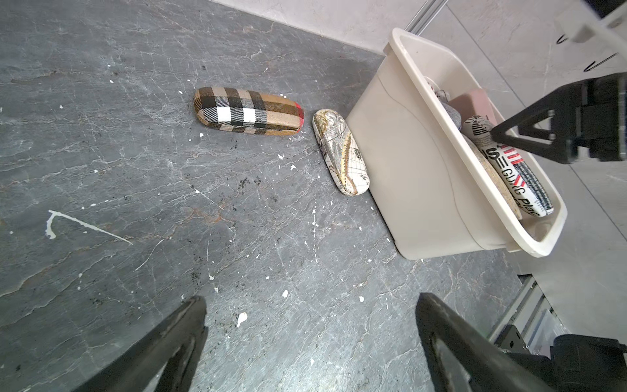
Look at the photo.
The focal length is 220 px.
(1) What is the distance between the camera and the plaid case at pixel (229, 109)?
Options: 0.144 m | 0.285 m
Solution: 0.285 m
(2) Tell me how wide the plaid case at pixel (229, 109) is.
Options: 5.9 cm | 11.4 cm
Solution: 5.9 cm
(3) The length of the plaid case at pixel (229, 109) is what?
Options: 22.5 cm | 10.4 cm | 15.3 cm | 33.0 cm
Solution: 15.3 cm
